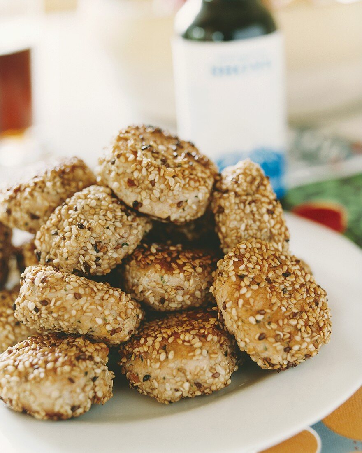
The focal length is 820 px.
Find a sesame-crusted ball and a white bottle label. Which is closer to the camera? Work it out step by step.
Sesame-crusted ball: at (271, 304), depth ≈ 32.3 cm
White bottle label: at (234, 100), depth ≈ 45.7 cm
Comparison: 32.3 < 45.7
Closer to the camera: sesame-crusted ball
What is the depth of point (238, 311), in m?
0.322
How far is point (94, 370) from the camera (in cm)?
31.6
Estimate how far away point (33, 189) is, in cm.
35.6
